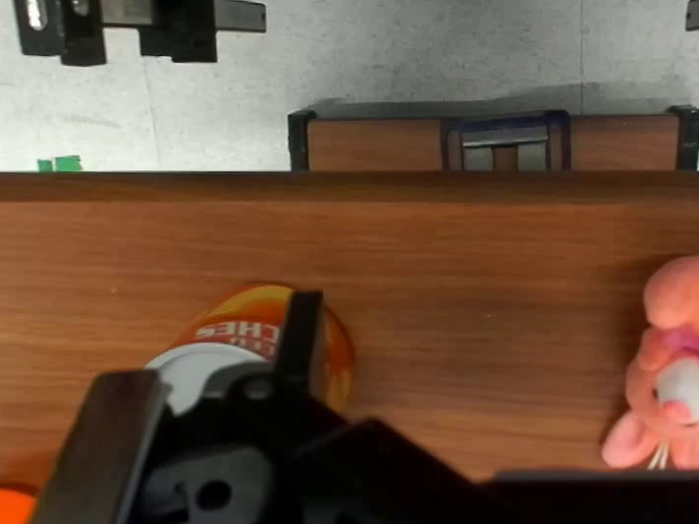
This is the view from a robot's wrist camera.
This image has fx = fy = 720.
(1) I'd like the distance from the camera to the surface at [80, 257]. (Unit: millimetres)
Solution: 282
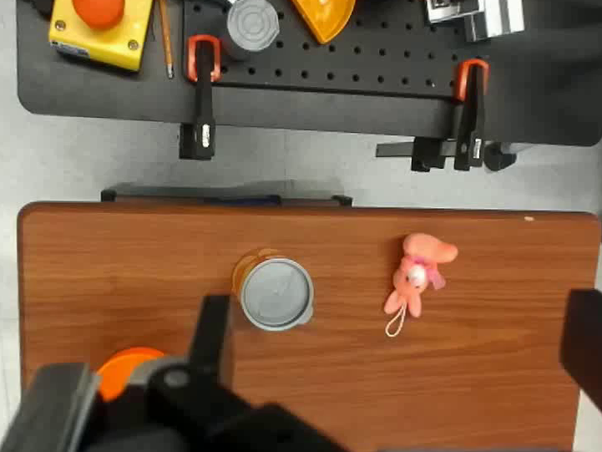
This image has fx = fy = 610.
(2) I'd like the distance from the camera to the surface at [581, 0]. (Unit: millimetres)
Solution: 634
